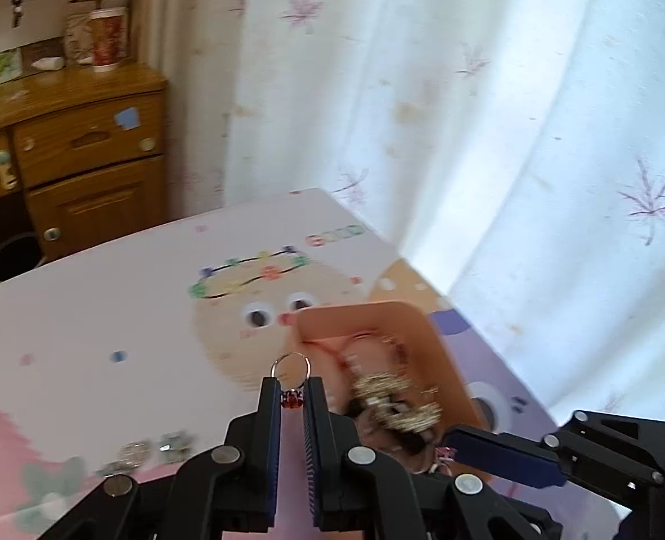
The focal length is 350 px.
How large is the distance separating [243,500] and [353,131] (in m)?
0.433

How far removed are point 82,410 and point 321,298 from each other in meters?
0.244

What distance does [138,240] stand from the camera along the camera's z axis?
1.106ft

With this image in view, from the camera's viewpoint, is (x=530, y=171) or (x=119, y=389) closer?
(x=119, y=389)

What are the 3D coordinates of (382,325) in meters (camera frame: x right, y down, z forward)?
(0.047, 0.051, 0.321)

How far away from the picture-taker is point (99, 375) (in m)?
0.221

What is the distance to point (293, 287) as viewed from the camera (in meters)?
0.347

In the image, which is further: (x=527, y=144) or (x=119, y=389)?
(x=527, y=144)

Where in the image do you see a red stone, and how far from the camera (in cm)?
(292, 399), 12.5 cm

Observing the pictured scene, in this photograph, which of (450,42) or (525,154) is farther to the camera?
(525,154)

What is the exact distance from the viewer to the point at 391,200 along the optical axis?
0.416 m

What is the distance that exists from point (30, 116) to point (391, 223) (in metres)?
0.675

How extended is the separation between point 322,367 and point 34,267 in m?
1.017

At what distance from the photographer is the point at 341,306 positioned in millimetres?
282

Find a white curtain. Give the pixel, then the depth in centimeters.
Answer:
(455, 117), 34.1 centimeters

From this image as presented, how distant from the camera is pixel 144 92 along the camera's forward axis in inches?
22.51

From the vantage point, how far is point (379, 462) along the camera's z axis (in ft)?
0.243

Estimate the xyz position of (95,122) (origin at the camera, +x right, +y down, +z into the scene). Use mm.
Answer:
(-464, -317, 538)

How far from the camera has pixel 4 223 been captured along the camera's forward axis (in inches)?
27.18

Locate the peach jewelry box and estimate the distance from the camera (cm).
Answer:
(405, 312), 30.9 cm
